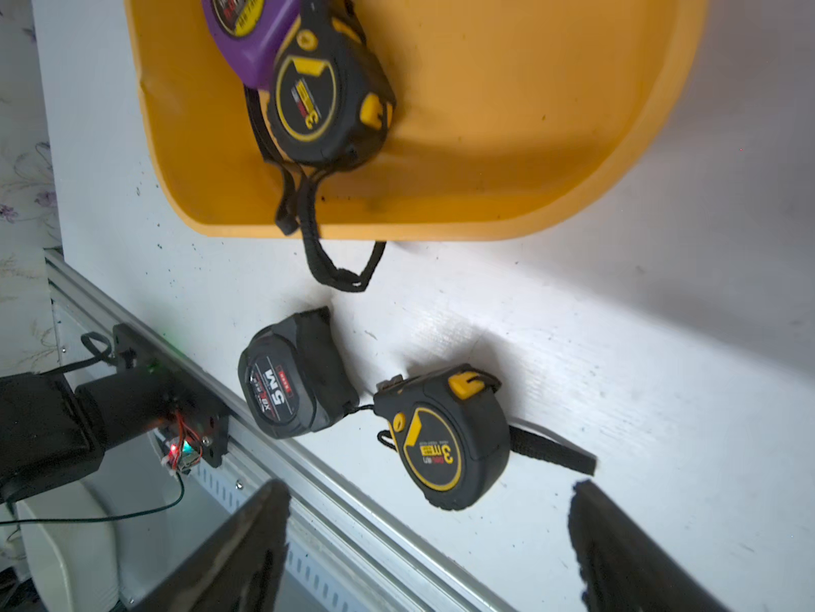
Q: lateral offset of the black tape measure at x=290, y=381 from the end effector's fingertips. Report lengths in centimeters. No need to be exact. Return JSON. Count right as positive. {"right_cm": -8}
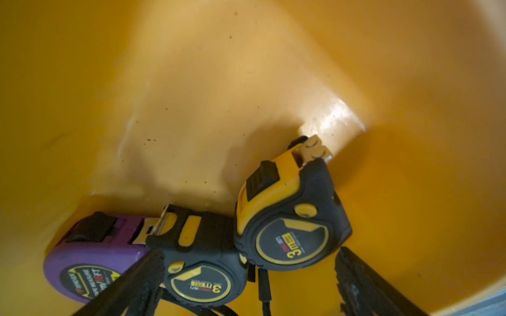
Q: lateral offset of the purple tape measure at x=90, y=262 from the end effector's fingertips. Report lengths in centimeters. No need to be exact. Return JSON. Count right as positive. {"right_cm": -10}
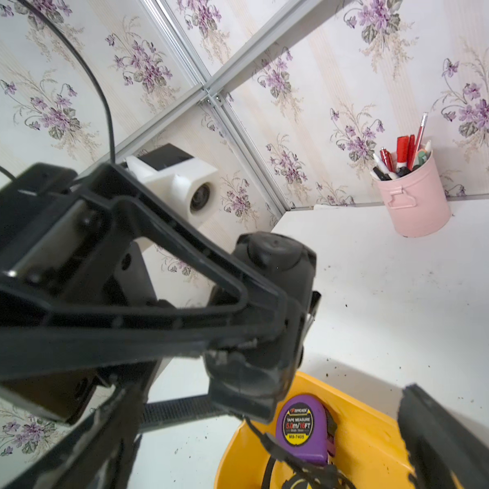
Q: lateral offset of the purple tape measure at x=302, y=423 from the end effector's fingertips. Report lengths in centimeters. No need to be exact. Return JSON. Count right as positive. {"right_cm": 4}
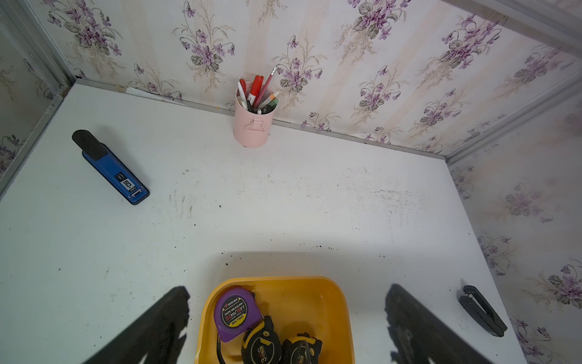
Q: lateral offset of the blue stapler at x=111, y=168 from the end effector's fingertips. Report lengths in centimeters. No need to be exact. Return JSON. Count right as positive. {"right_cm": -32}
